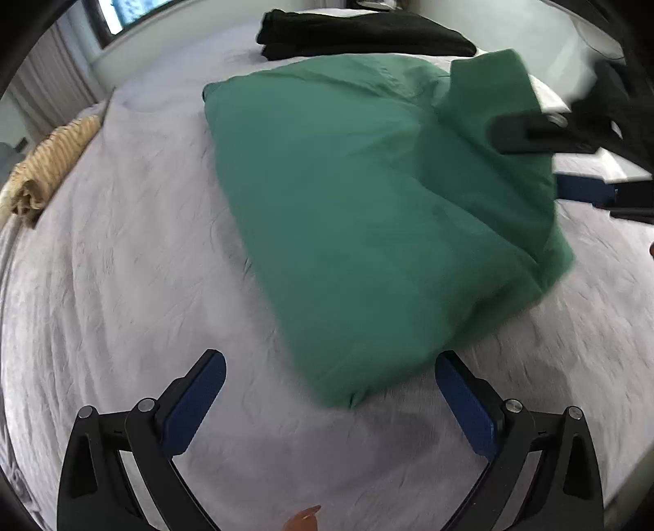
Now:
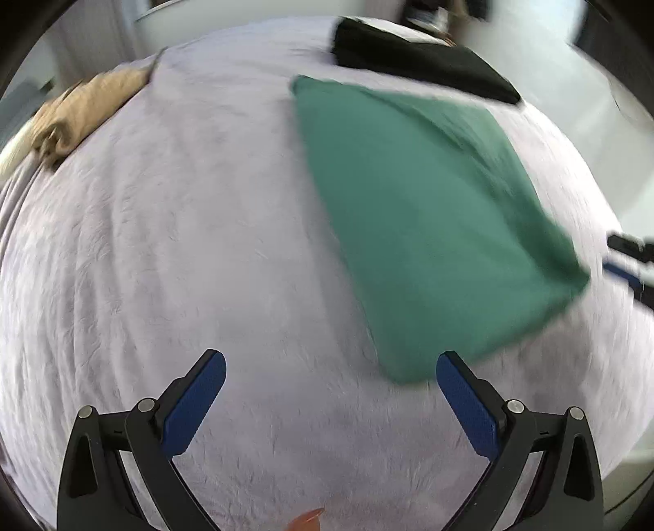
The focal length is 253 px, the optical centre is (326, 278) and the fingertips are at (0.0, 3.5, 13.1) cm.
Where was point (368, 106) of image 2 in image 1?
[274, 86]
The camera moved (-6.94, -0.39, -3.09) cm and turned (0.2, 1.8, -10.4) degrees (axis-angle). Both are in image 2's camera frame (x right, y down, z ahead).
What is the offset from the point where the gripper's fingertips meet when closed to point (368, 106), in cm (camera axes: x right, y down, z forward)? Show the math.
Match in image 1: (274, 86)
Lens distortion: too large to triangulate
Depth ≈ 22.3 cm
Right of the camera ≈ 4.6 cm
Down from the camera ≈ -18.5 cm
Offset = (right, down, depth) - fingertips = (4.6, -18.5, 22.3) - (0.0, 3.5, 13.1) = (4.6, -22.0, 9.2) cm
Between the fingers? no
